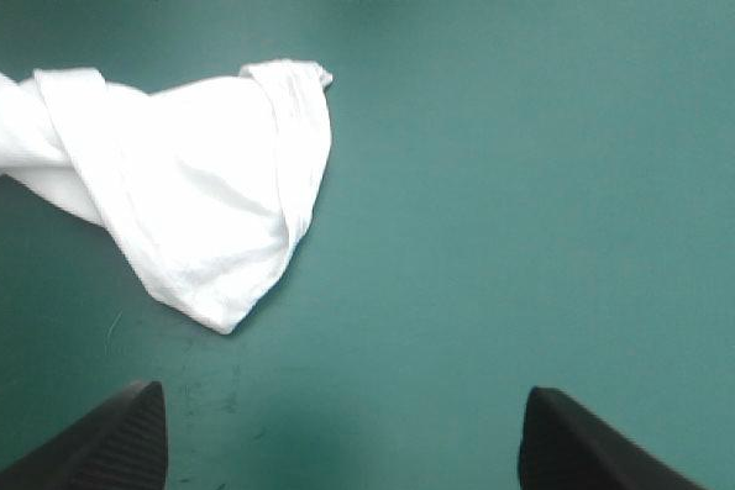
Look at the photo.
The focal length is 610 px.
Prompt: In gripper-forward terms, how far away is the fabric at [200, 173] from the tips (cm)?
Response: Around 24.9 cm forward.

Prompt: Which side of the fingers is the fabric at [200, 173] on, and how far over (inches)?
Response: My estimate is 3.2 in to the left.

